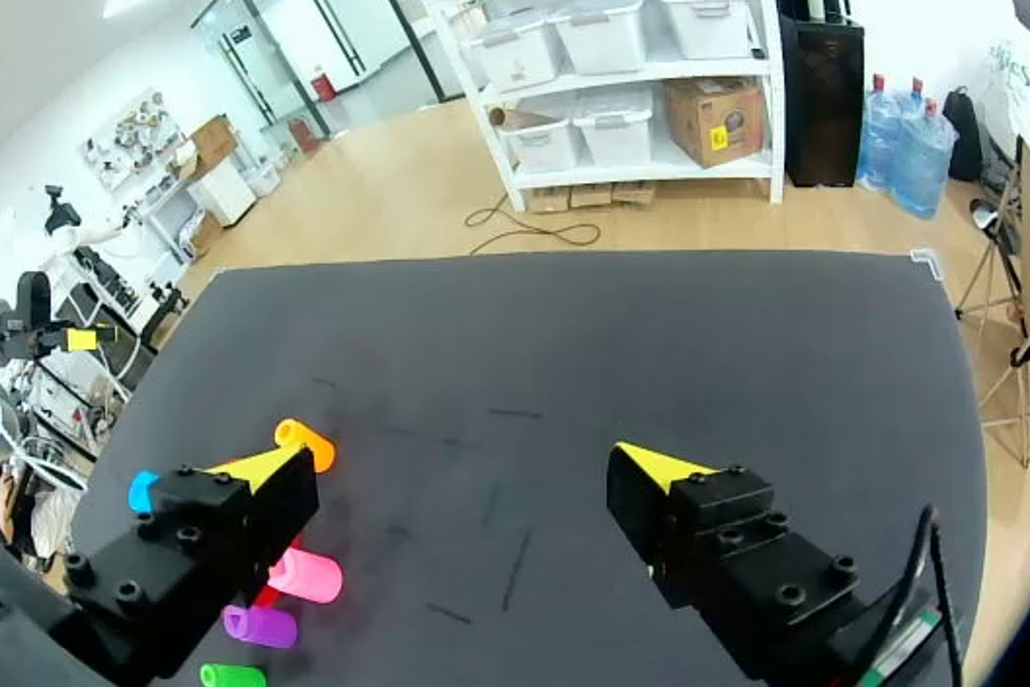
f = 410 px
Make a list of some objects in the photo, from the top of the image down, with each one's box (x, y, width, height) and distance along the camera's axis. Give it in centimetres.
1. white storage bin: [466, 8, 94, 84], 112.2 cm
2. white metal shelf: [480, 41, 291, 64], 104.1 cm
3. cardboard box: [665, 78, 100, 90], 110.7 cm
4. white storage bin: [574, 88, 80, 78], 127.6 cm
5. white storage bin: [499, 96, 84, 78], 149.6 cm
6. cardboard box: [191, 115, 45, 63], 323.4 cm
7. white metal shelf: [513, 123, 259, 66], 132.1 cm
8. cardboard box: [613, 182, 44, 23], 146.7 cm
9. cardboard box: [570, 183, 43, 26], 154.7 cm
10. cardboard box: [525, 187, 45, 26], 165.5 cm
11. cardboard box: [191, 213, 33, 45], 337.7 cm
12. purple plastic cup: [222, 607, 76, 41], 21.0 cm

